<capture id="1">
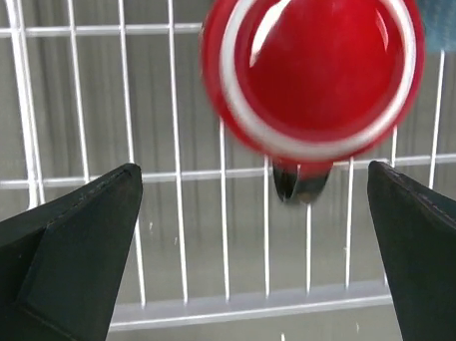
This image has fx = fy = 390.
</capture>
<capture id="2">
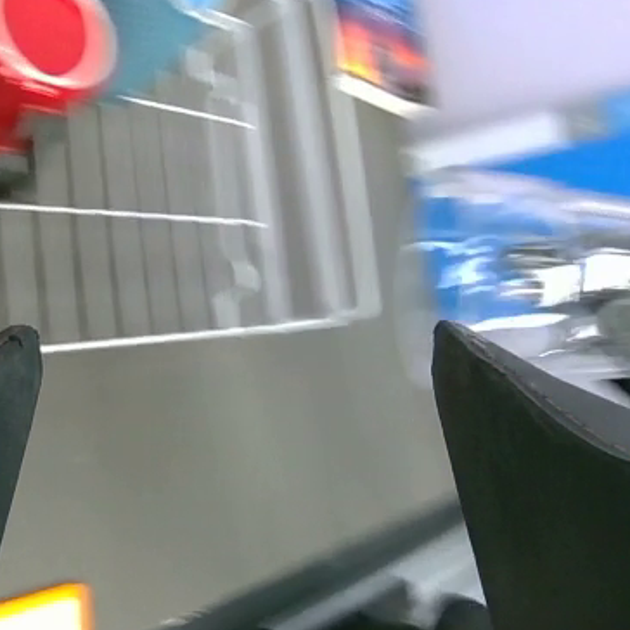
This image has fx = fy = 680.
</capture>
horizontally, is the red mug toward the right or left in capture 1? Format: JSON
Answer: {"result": "right"}
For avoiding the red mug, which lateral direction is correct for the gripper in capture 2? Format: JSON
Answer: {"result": "right"}
